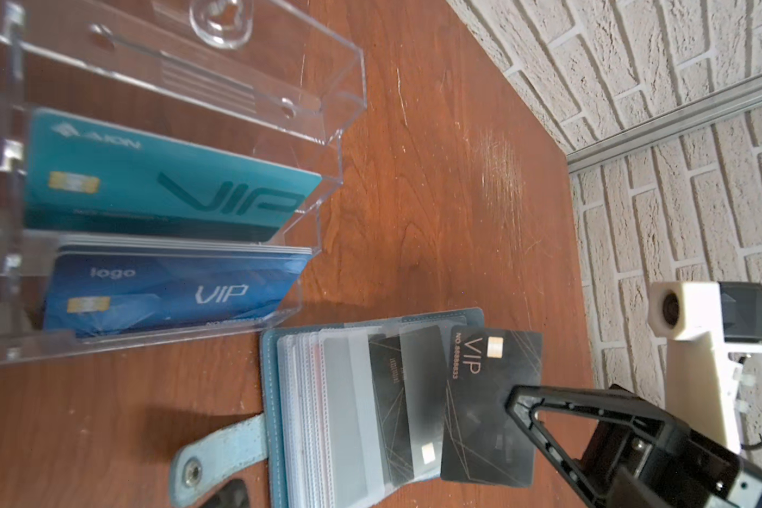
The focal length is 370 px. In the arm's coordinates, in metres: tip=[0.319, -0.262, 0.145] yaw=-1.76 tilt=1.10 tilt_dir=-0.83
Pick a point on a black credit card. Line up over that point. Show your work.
Black credit card: at (488, 407)
Where the gripper would land: (221, 465)
Error right in the picture ≈ 0.117 m
Error up in the picture ≈ 0.023 m
Picture right, in the arm's axes = (cos(yaw), sin(yaw)) = (cos(-1.76), sin(-1.76)) = (-0.188, -0.982)
Picture up, in the arm's axes = (-sin(yaw), cos(yaw)) = (0.982, -0.188)
Move = error right · picture right + error up · picture up = 0.117 · (-0.188, -0.982) + 0.023 · (0.982, -0.188) = (0.001, -0.119) m
New position = tip + move = (0.319, -0.262) + (0.001, -0.119) = (0.320, -0.381) m
Length of the move = √(0.001² + (-0.119)²) = 0.119 m
Lined up before the move (within 0.02 m)? 0.119 ≥ 0.02, so no
